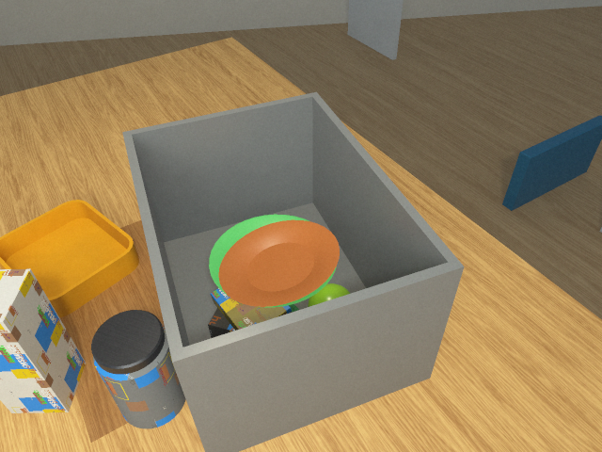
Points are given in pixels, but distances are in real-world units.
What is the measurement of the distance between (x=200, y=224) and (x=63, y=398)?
13.57 inches

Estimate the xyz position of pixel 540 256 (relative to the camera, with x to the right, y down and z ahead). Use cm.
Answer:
(98.1, 12.5, 202.5)

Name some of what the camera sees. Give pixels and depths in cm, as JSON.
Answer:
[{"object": "box", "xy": [34, 348], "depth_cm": 55.5}, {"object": "jar", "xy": [138, 368], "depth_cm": 52.8}]

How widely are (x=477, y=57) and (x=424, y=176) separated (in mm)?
1438

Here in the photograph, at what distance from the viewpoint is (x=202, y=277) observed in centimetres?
79.1

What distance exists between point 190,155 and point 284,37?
10.539 ft

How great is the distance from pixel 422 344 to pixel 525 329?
0.218 meters

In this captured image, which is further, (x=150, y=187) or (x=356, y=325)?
(x=150, y=187)

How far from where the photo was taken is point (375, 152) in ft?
3.410

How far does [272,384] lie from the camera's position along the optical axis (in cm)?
51.9

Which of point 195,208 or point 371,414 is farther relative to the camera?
point 195,208

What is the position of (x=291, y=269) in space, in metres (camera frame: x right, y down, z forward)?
(-0.013, 0.059, 0.665)

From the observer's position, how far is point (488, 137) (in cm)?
267.0

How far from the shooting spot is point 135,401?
0.562 m

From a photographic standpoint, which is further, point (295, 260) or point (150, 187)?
point (150, 187)

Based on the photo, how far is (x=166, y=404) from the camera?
0.592 m

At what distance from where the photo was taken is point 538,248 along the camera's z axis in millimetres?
2060

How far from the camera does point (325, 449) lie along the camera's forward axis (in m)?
0.592
